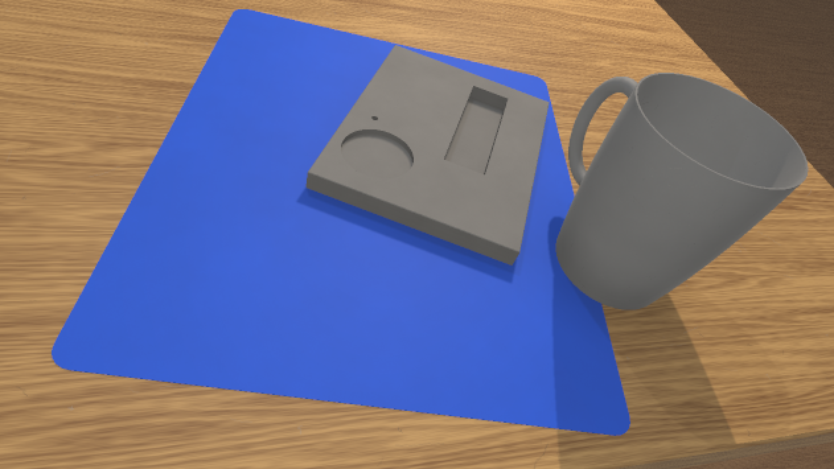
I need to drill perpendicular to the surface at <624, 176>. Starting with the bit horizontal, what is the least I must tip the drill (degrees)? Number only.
2
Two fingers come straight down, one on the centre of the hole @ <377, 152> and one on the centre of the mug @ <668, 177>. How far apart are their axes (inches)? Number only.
7
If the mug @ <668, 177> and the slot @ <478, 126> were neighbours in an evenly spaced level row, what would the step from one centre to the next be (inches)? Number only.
6
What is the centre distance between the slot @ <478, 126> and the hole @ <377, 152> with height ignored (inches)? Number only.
4
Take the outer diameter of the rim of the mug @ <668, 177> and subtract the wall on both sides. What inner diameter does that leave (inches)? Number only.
4
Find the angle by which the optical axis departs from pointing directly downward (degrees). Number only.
43
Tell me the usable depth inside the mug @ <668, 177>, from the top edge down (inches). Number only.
5
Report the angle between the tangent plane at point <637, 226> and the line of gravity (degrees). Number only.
3
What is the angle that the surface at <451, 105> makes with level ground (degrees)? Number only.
0
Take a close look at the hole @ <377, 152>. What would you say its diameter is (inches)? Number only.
2
